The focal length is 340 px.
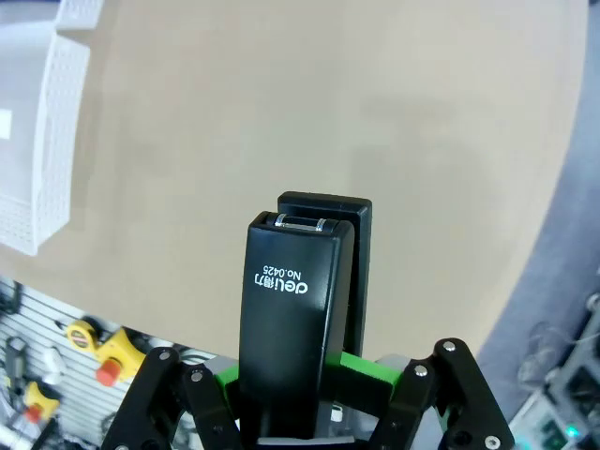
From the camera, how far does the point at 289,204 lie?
0.355 feet

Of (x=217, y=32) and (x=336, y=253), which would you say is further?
(x=217, y=32)

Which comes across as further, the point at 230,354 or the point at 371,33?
the point at 230,354

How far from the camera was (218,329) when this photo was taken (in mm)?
364

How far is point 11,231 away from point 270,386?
13.75 inches

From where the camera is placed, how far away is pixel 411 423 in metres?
0.076

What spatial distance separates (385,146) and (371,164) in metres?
0.021

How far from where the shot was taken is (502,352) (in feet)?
4.898

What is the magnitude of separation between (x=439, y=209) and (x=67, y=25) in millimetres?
394

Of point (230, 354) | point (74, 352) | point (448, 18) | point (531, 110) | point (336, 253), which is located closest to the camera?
point (336, 253)

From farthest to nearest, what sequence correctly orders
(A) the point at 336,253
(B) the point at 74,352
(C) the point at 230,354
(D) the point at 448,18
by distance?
(B) the point at 74,352 > (C) the point at 230,354 > (D) the point at 448,18 > (A) the point at 336,253

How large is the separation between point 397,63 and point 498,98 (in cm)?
10.9

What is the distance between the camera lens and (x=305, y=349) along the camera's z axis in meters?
0.089

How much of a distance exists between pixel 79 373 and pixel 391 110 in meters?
0.750

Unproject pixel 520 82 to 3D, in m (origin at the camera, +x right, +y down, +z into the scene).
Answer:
(0.220, -0.149, 0.267)

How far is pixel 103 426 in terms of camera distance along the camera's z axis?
625 mm

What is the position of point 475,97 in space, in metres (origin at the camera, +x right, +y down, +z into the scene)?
(0.166, -0.127, 0.276)

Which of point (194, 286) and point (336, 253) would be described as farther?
point (194, 286)

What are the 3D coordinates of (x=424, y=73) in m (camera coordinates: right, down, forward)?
(0.112, -0.143, 0.271)

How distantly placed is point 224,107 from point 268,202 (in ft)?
0.316

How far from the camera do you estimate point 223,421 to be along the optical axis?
0.266 ft

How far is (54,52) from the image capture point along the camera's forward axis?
20.3 centimetres

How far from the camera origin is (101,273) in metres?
0.344
